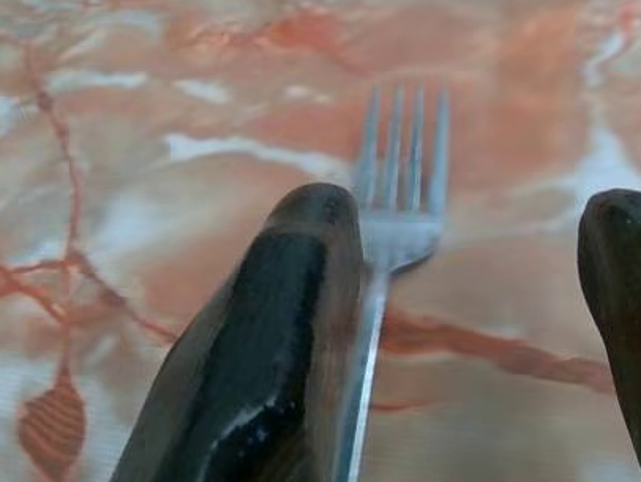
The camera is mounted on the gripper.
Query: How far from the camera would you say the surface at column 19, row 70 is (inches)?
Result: 9.3
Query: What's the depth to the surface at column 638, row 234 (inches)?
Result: 3.1
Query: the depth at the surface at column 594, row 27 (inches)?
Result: 7.1
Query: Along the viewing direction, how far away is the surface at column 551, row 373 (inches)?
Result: 4.6
